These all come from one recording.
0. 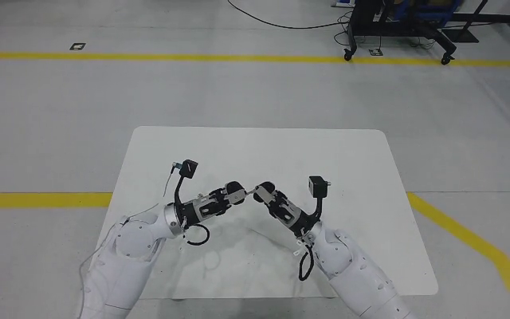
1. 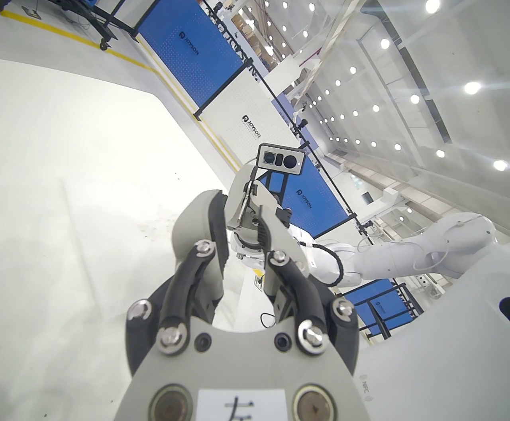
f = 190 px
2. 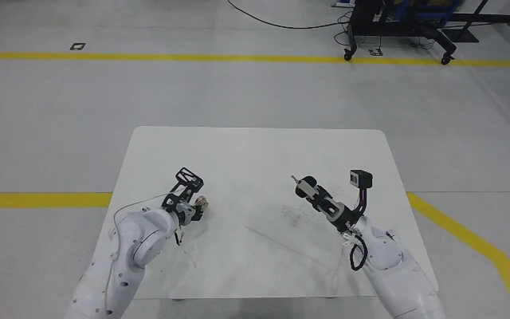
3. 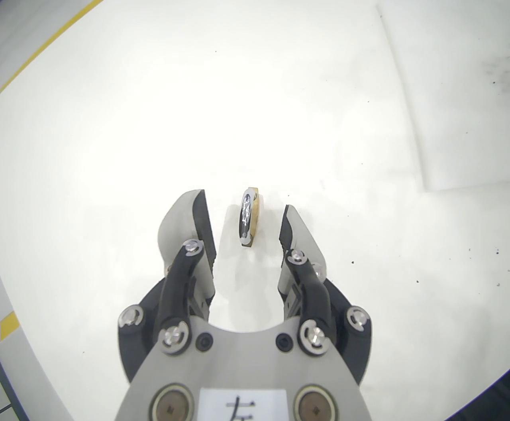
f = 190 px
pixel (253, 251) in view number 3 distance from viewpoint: 181 millimeters
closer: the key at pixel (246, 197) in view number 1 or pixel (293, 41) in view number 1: The key at pixel (246, 197) in view number 1
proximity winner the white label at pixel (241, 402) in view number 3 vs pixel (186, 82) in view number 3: The white label at pixel (241, 402) in view number 3
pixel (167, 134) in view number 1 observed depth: 548 millimeters
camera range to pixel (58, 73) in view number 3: 221 millimeters
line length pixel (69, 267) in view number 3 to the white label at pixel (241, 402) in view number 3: 259 millimeters
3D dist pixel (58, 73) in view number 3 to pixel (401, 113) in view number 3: 400 millimeters
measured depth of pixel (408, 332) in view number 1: 299 millimeters
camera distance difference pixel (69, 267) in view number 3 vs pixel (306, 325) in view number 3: 145 millimeters
